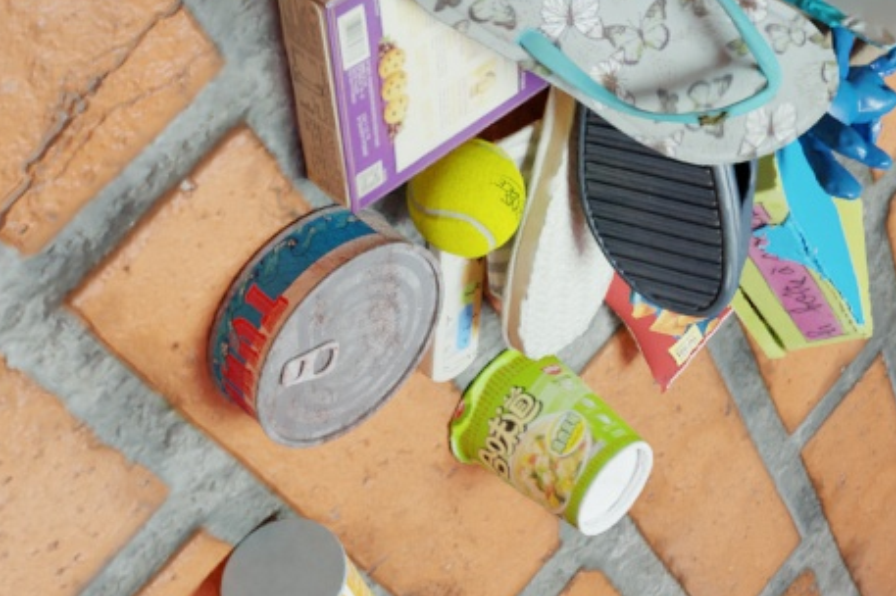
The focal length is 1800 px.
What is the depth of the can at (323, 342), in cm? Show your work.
Edge pixels: (402, 238), (245, 413)
Actual size parallel to the image plane ≈ 12.8 cm
Apparent size = √((402 − 245)² + (413 − 238)²) = 235 px
Depth = focal length × actual size / apparent size = 1800 × 12.8 / 235 = 98.0 cm
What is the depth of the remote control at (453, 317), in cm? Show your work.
Edge pixels: (454, 254), (447, 382)
Actual size parallel to the image plane ≈ 7.7 cm
Apparent size = √((454 − 447)² + (382 − 254)²) = 128 px
Depth = focal length × actual size / apparent size = 1800 × 7.7 / 128 = 108.3 cm
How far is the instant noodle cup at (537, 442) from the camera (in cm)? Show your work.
Edge pixels: (466, 389), (641, 493)
Actual size parallel to the image plane ≈ 13.5 cm
Apparent size = √((641 − 466)² + (493 − 389)²) = 204 px
Depth = focal length × actual size / apparent size = 1800 × 13.5 / 204 = 119.1 cm
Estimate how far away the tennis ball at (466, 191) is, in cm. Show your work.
Edge pixels: (421, 235), (519, 169)
Actual size parallel to the image plane ≈ 6.6 cm
Apparent size = √((519 − 421)² + (235 − 169)²) = 118 px
Depth = focal length × actual size / apparent size = 1800 × 6.6 / 118 = 100.7 cm
